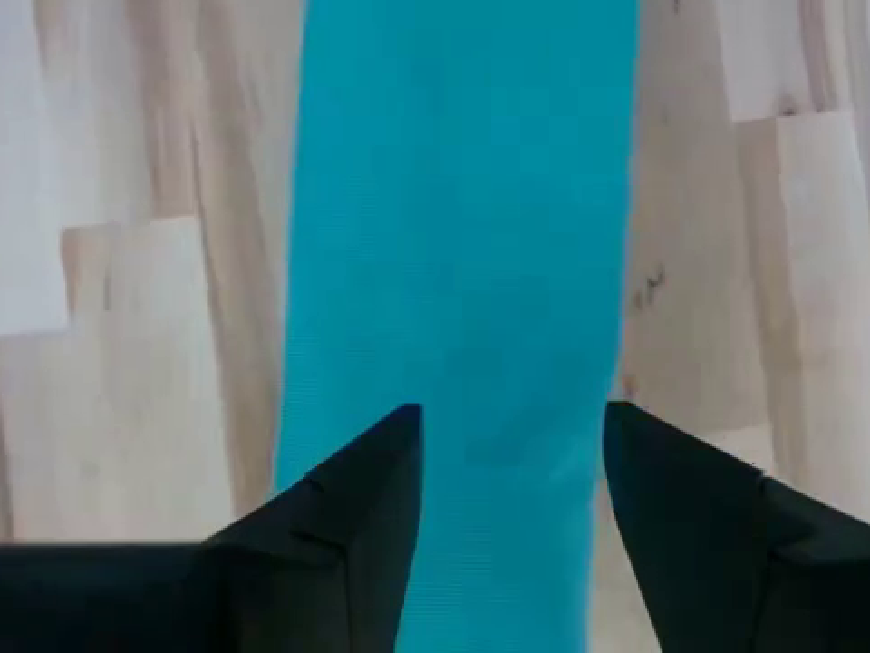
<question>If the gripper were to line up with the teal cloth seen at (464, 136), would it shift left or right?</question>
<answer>I'm going with left.</answer>
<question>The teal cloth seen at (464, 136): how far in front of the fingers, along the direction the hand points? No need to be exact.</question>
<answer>Approximately 11 cm.</answer>
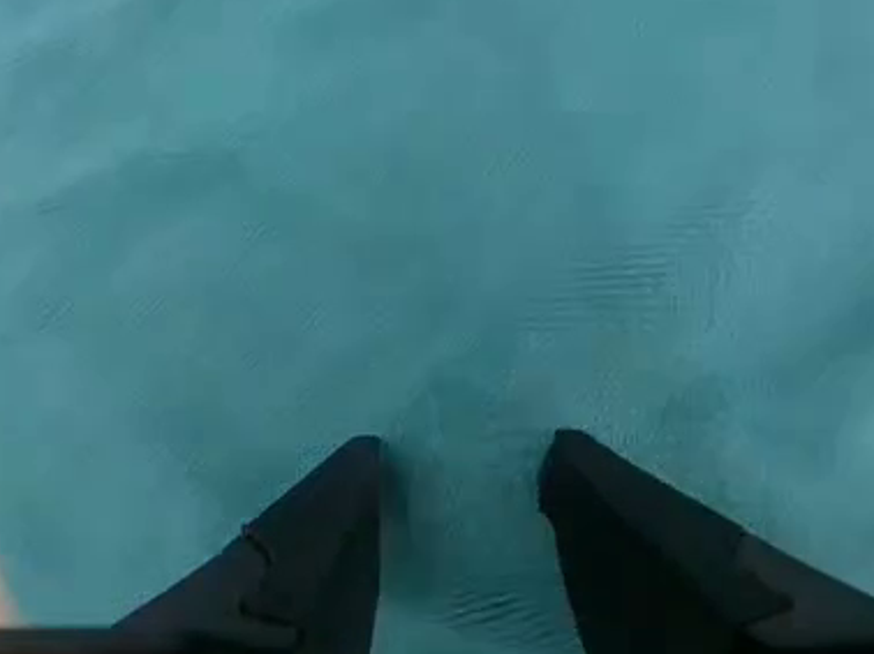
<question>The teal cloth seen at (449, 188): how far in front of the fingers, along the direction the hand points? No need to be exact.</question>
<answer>Approximately 2 cm.</answer>
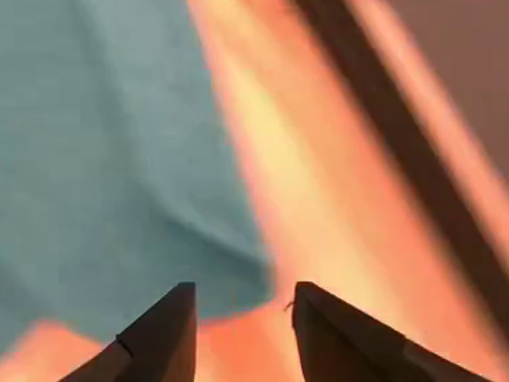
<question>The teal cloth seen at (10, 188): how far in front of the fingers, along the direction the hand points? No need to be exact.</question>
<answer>Approximately 12 cm.</answer>
